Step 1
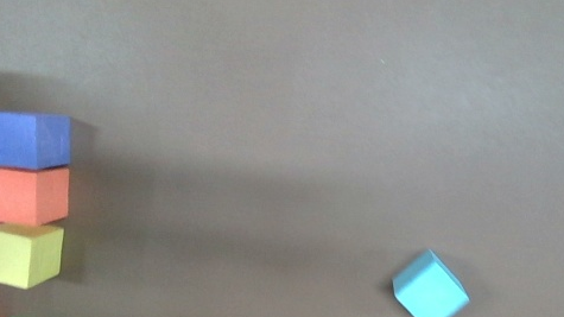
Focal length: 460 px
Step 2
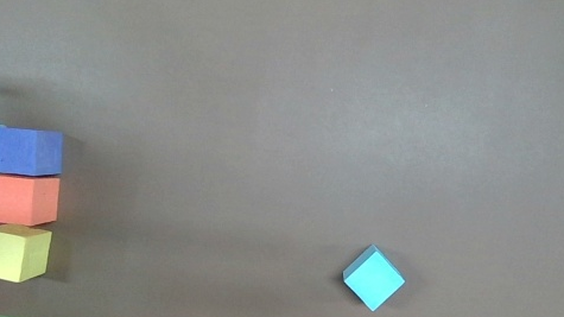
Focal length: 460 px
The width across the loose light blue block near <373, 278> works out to 67 mm.
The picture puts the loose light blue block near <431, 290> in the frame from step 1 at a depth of 514 mm.
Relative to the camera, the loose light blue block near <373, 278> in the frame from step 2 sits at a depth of 620 mm.
